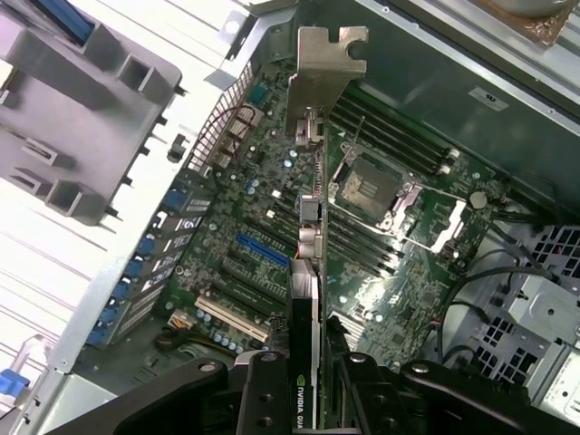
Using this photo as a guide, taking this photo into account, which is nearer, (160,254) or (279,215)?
(160,254)

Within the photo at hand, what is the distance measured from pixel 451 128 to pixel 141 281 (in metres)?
0.34

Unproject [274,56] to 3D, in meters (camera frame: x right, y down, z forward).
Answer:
(-0.014, -0.152, 0.326)

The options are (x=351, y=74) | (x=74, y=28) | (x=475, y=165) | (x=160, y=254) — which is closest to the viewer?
(x=351, y=74)

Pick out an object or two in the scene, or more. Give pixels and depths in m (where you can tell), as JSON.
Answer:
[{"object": "gpu", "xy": [310, 273]}, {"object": "bracket", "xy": [322, 68], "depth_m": 0.117}, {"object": "CPU socket", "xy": [367, 186], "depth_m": 0.394}]

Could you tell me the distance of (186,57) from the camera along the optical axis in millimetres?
408

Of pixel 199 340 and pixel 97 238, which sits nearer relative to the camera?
pixel 199 340

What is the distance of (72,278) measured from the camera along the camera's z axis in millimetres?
413

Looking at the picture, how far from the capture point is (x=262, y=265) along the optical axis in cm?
39.5

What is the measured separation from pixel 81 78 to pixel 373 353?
42.4 cm

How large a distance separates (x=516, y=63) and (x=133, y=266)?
0.48 m

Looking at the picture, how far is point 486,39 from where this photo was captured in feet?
1.37

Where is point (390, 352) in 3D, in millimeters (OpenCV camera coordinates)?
(114, 148, 402)

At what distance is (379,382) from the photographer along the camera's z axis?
0.306 feet

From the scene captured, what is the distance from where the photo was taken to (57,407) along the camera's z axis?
247 mm

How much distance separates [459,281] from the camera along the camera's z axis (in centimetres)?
40.0

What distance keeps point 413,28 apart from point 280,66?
0.569ft

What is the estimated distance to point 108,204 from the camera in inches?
16.02
